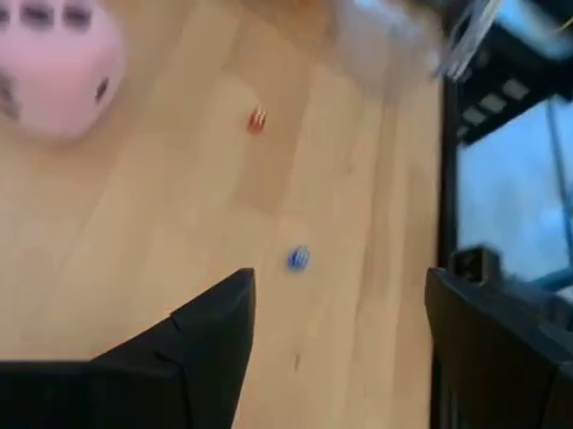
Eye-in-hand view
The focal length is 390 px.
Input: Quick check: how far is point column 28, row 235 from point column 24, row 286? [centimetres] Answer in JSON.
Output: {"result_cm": 3.4}
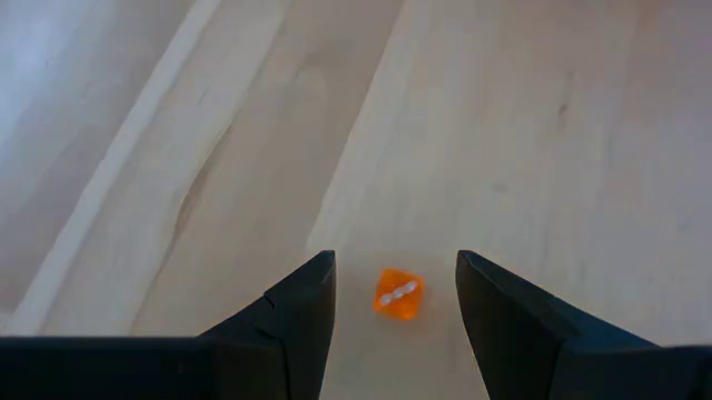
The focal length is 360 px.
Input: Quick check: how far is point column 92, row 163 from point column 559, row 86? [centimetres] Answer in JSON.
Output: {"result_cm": 18.6}
